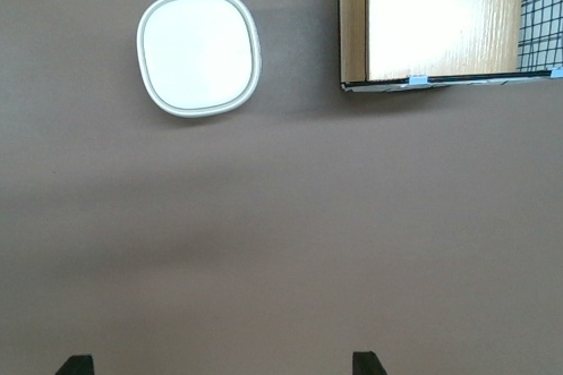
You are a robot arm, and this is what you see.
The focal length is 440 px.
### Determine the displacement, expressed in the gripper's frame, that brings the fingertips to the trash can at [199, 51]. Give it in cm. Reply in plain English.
In the end effector's own frame, reaching the trash can at [199, 51] takes a move of 5.2 centimeters to the left, 17.1 centimeters up and 34.0 centimeters forward.

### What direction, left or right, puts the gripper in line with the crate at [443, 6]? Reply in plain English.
The crate at [443, 6] is positioned to the gripper's right.

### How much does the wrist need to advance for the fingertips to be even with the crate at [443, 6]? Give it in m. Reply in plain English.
Along the gripper's pointing direction, the crate at [443, 6] lies ahead of the fingertips by 0.311 meters.

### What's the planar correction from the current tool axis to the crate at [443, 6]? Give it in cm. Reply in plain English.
The alignment correction needed for the crate at [443, 6] in the gripper's frame is 19.7 centimeters to the right and 21.0 centimeters up.

